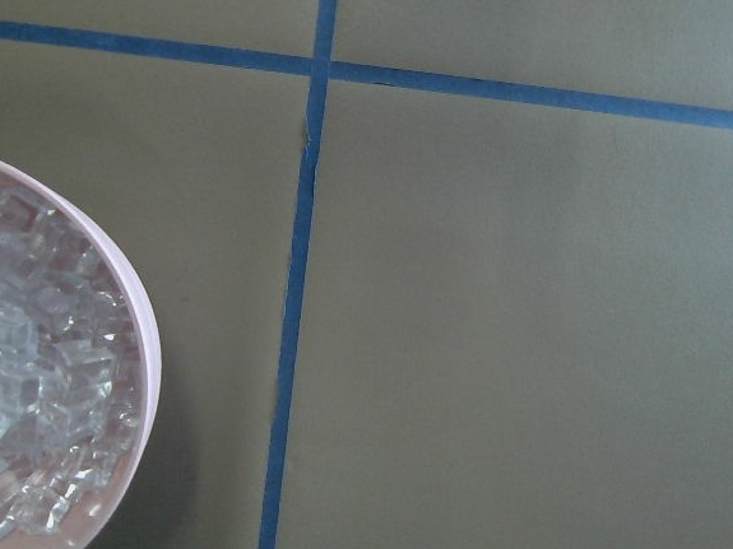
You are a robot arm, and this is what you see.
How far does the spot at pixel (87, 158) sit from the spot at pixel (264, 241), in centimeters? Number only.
11.0
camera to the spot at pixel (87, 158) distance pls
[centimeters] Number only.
33.7
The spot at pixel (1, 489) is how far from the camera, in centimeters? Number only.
29.6
